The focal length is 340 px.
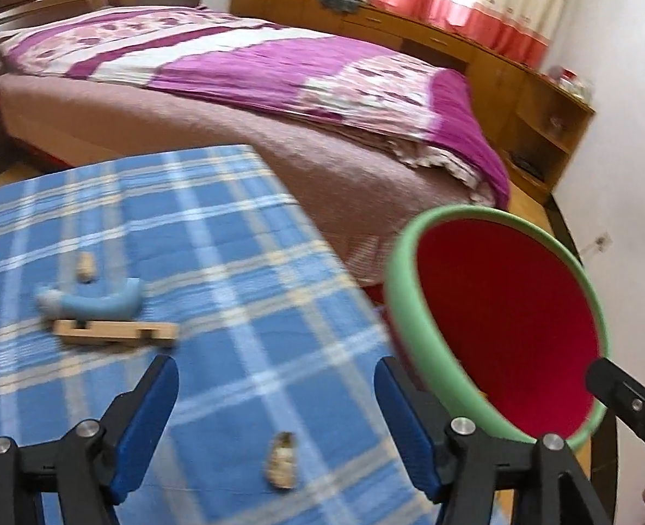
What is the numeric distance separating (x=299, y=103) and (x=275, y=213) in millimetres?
480

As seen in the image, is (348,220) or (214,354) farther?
(348,220)

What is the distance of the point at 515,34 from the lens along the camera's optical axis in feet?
7.015

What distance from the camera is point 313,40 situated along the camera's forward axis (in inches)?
57.05

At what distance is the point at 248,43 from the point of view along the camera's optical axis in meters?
1.159

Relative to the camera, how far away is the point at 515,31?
6.947 feet

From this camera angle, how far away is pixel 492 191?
60.0cm

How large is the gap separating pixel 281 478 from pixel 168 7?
2.587 meters

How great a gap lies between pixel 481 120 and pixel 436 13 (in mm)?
1087

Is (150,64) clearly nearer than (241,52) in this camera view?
Yes

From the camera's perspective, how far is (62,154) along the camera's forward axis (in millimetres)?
872

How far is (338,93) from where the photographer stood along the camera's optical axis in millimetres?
657

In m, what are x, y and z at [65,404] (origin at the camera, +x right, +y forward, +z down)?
(-0.135, 0.128, 0.076)

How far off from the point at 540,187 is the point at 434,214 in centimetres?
227.0

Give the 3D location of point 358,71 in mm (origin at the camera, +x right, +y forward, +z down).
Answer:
(135, 977, -627)

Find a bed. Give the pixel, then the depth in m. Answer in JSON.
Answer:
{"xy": [262, 75], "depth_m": 0.690}

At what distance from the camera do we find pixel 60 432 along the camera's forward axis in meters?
0.116

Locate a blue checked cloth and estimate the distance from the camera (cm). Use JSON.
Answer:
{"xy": [11, 403], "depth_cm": 11.3}
